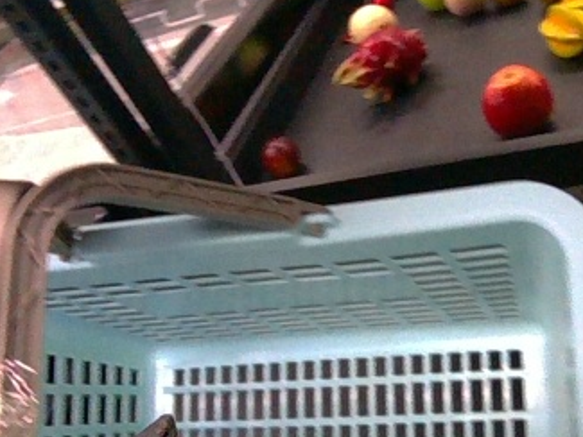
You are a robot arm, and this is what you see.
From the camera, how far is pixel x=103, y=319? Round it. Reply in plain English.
Measured from the camera, pixel x=103, y=319 is 20 in away.
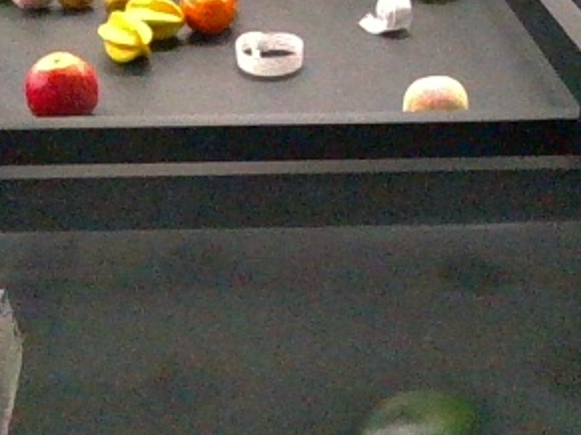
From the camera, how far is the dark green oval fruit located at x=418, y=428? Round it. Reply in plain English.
Measured from the camera, the dark green oval fruit located at x=418, y=428 is 23 in away.
